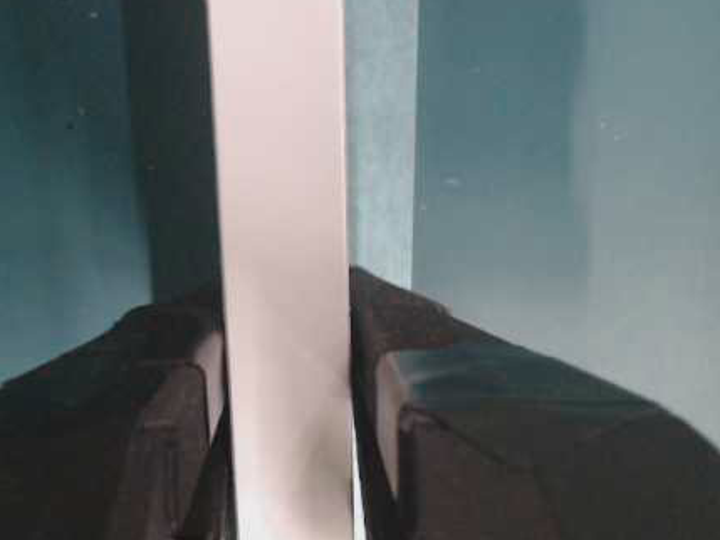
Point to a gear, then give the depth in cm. This photo doesn't show any gear.
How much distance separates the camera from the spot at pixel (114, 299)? 15.7 cm
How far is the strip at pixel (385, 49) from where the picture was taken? 14.7 cm
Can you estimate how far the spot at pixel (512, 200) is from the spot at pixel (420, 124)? 1.8 cm
